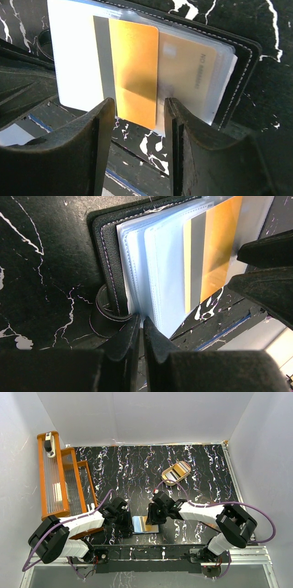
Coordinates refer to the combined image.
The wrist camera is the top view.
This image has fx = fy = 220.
[request] How far away from the viewer does the gold-orange card at (134, 72) sit? (in cm) Leave out the unit.
[reply] 15.1
[request] Need the left-right offset of the gold-orange card at (134, 72) wrt the fingertips. (in cm) Leave out the unit. Count right as positive.
[reply] -0.3
